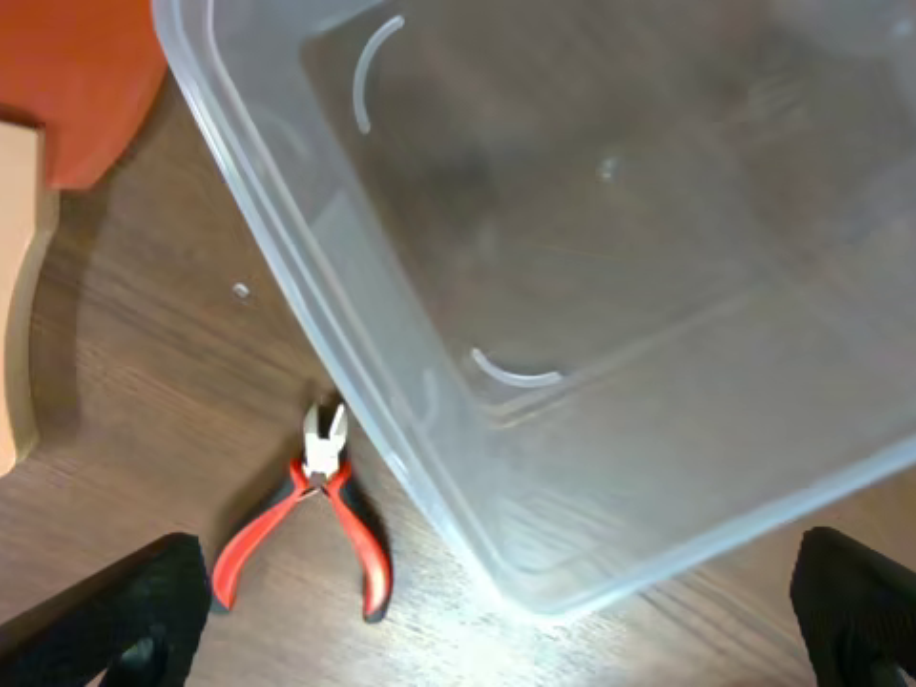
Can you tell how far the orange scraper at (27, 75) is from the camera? About 0.185 meters
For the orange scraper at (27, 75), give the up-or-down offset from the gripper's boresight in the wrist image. Up by 0.064 meters
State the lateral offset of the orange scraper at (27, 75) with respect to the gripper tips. Left by 0.143 meters
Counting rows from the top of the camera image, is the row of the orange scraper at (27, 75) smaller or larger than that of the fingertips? Smaller
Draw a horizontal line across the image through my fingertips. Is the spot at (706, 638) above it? No
